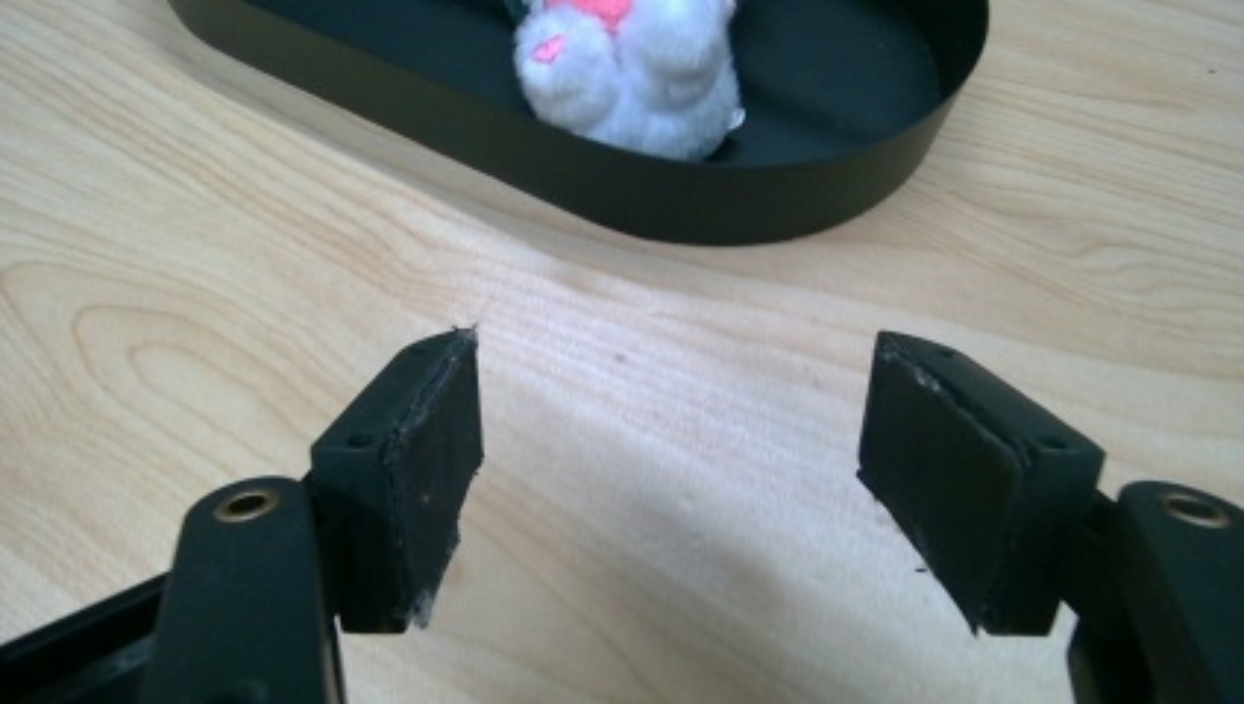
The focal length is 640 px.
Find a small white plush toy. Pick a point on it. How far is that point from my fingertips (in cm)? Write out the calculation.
Where the fingertips would meet: at (671, 388), depth ≈ 11.2 cm
Small white plush toy: at (623, 63), depth ≈ 15.5 cm
Forward = object depth − fingertip depth = 15.5 − 11.2 = 4.3 cm
Right of the fingertips ≈ -0.8 cm
Down from the fingertips ≈ -7.7 cm
Straight-line distance = √(forward² + right² + down²) = √(4.3² + (-0.8)² + (-7.7)²) = 8.9 cm
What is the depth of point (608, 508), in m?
0.138
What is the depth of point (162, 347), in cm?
15.9
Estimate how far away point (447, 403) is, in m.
0.086
